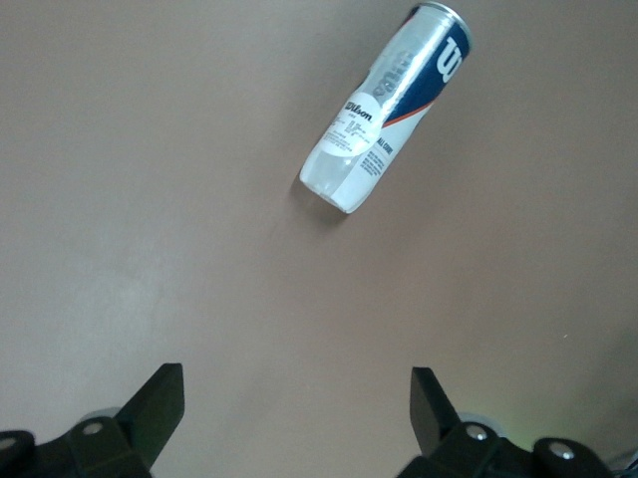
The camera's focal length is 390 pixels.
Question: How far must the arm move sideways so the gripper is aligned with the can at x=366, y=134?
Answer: Looks like 5.2 cm right.

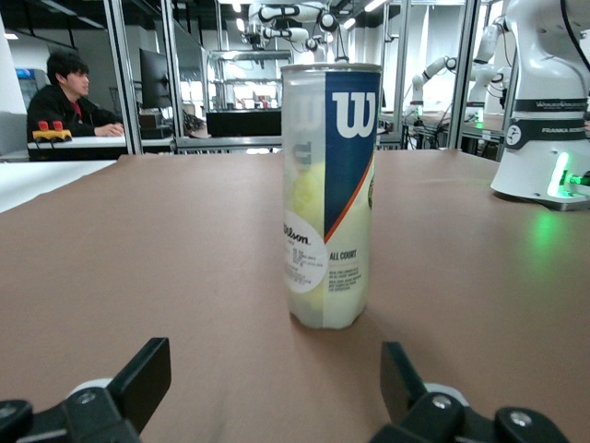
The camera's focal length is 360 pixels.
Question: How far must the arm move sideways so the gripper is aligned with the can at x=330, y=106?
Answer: Looks like 3.2 cm right.

